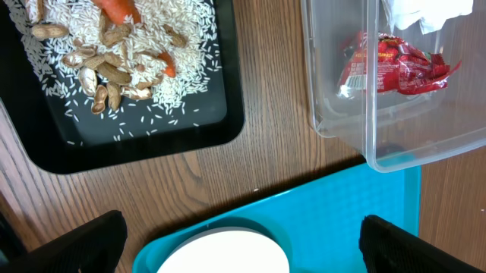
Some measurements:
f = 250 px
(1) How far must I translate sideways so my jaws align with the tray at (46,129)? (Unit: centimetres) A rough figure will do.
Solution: left: 18
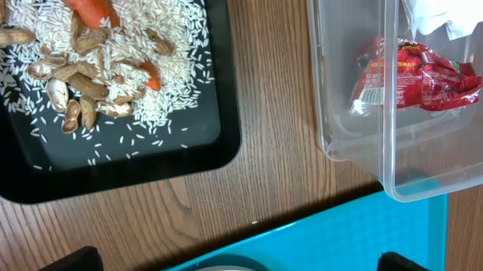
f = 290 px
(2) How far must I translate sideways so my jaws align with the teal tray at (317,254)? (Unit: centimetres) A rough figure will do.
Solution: right: 9
